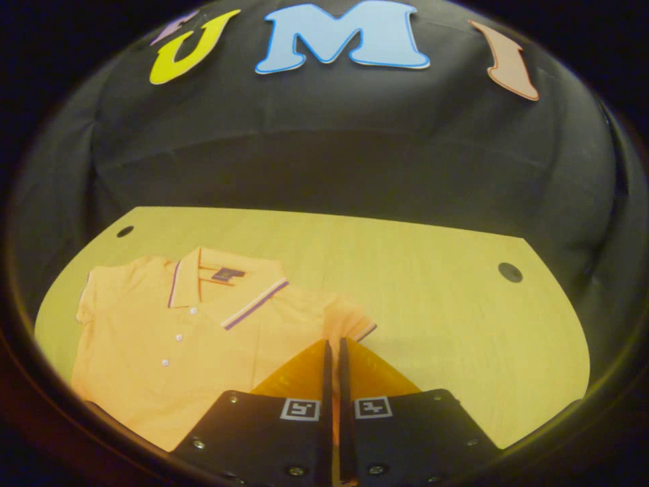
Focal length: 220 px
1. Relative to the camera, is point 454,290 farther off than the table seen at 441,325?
Yes
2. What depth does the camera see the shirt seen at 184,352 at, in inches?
Approximately 6.4 in.
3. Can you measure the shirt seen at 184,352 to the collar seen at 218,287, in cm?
~10.3 cm
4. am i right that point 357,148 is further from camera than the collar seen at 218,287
Yes
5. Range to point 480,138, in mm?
It's about 291 mm away.
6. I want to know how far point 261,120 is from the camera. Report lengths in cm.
Maybe 35.7 cm.
